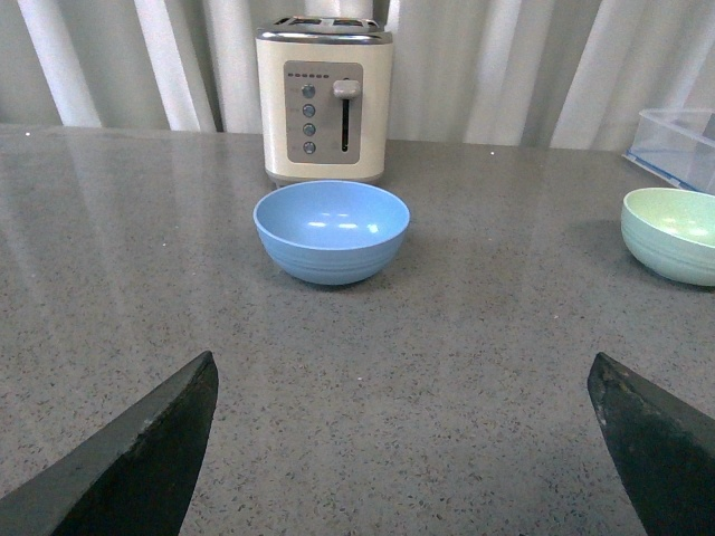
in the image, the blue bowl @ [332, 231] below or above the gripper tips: Above.
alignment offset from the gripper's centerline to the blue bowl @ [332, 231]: Left by 0.034 m, down by 0.125 m.
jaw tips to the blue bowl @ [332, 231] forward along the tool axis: 0.348 m.
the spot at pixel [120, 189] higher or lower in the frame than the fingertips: Higher.
